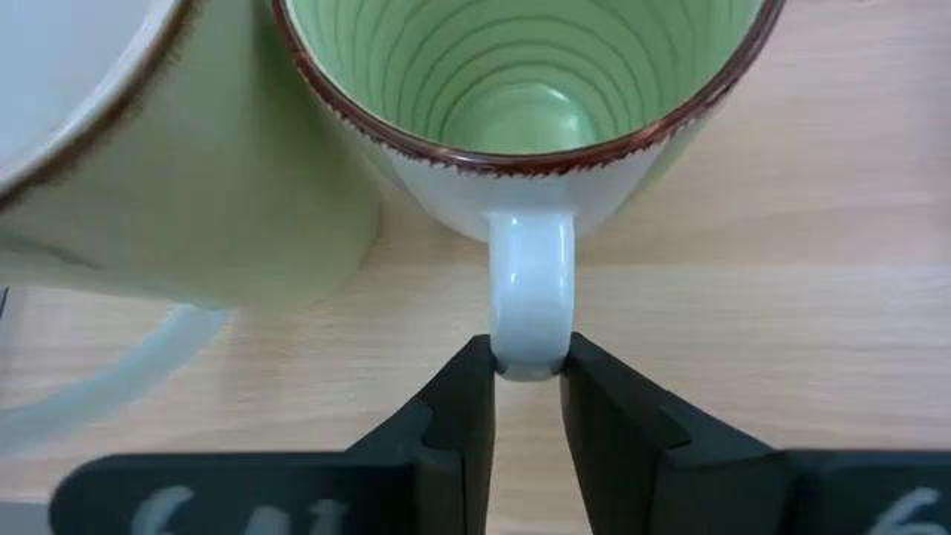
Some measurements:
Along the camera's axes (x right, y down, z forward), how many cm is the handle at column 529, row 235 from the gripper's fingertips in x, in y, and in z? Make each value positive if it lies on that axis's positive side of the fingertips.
-0.2, -2.5, -2.8
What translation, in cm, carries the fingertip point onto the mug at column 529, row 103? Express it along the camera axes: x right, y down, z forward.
0.5, -7.2, 4.1
